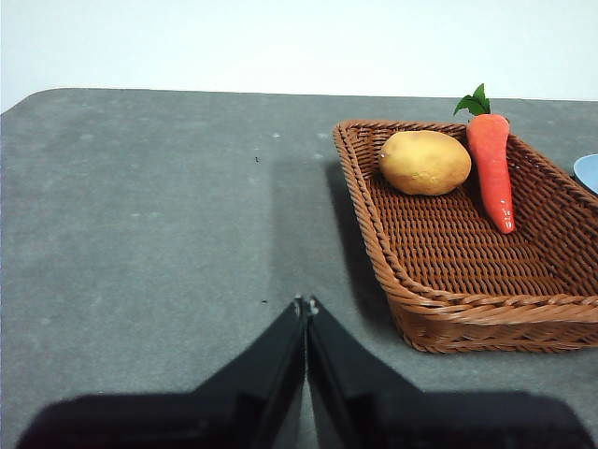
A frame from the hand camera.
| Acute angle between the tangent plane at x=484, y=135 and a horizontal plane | 31° |
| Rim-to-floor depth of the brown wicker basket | 5.1 centimetres |
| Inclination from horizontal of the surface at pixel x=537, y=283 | 0° |
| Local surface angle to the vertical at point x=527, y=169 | 24° |
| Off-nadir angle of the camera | 57° |
